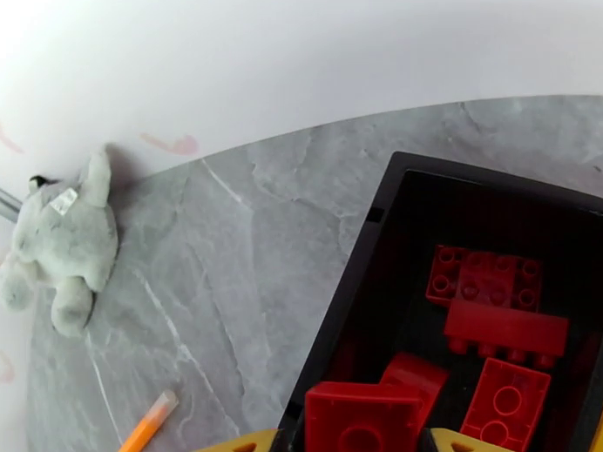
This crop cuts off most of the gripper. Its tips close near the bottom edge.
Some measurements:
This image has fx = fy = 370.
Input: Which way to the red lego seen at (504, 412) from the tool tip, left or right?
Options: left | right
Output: right
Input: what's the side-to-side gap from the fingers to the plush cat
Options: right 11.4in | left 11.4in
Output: left 11.4in
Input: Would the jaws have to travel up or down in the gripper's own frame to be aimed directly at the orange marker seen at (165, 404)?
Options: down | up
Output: down
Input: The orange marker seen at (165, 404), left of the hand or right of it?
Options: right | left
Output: left
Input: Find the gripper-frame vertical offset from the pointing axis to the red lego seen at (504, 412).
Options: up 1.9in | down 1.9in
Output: down 1.9in
